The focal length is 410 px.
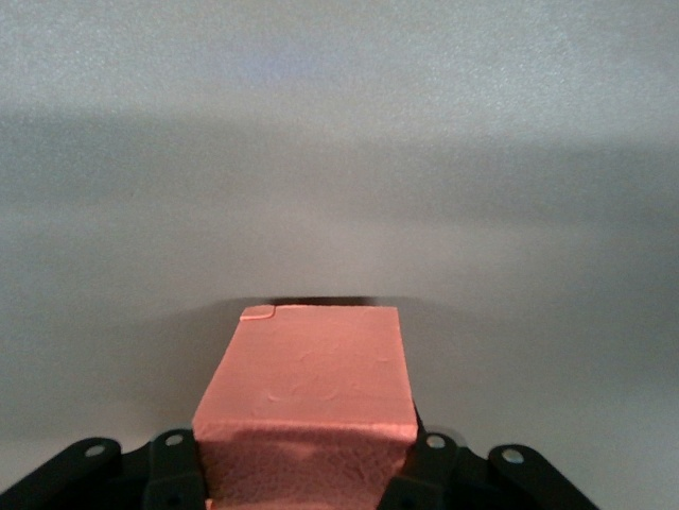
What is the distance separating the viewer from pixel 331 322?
0.15m

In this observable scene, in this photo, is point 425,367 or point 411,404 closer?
point 411,404

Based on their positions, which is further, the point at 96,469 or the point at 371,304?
the point at 371,304

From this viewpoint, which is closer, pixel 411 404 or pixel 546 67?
pixel 411 404

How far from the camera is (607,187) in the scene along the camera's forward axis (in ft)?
0.54

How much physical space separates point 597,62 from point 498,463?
14.3 centimetres

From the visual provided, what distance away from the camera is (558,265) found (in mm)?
175

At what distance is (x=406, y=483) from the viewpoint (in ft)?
0.30

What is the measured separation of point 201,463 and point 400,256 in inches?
4.02

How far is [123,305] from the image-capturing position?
167mm

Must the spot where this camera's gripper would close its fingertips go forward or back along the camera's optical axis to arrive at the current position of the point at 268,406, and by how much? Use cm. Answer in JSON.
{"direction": "back", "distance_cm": 5.5}

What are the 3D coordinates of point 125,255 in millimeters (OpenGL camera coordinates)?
(-85, 2, -160)

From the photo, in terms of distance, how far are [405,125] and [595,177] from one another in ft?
0.27

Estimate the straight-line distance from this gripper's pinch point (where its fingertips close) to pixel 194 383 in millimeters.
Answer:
59

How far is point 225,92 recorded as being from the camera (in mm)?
144

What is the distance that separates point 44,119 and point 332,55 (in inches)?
4.06

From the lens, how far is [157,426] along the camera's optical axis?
0.19 metres

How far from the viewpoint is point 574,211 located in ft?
0.55

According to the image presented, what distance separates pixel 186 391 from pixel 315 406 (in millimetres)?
98

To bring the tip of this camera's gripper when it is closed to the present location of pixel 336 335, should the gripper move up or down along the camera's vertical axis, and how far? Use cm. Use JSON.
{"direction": "up", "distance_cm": 3.6}

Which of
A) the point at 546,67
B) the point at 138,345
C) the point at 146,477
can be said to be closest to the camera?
the point at 146,477

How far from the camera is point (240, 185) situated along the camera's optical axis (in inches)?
6.09

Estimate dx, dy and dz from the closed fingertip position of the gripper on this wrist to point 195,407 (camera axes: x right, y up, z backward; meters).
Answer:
(-0.057, -0.005, -0.022)

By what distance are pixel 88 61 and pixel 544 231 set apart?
18.1 centimetres

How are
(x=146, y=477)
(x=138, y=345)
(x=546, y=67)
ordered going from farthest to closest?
(x=138, y=345)
(x=546, y=67)
(x=146, y=477)

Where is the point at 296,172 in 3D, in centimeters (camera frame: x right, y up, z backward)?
(-1.7, 3.3, -15.5)

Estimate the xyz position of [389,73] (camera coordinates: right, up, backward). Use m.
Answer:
(0.017, 0.066, -0.146)
